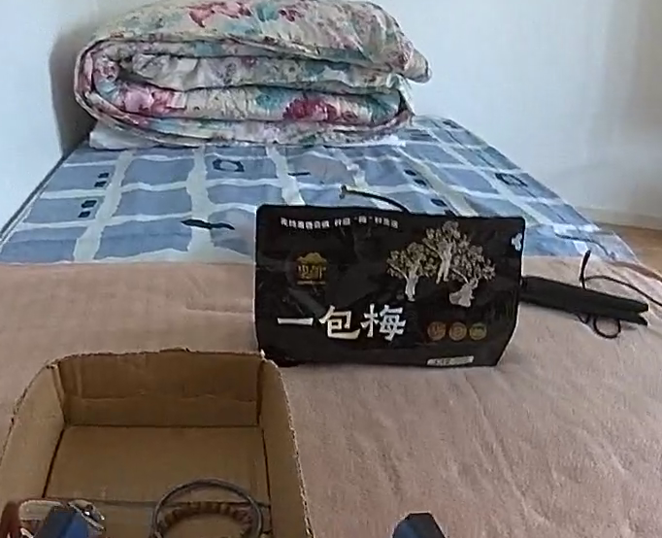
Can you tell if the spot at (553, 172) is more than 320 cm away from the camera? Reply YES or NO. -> NO
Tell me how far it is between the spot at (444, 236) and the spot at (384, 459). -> 19.2 cm or so.
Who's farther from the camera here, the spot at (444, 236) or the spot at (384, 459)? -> the spot at (444, 236)
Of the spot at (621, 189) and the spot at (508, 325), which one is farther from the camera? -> That's the spot at (621, 189).
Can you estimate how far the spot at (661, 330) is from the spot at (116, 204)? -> I'd say 81.1 cm.
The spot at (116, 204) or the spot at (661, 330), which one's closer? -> The spot at (661, 330), it seems.
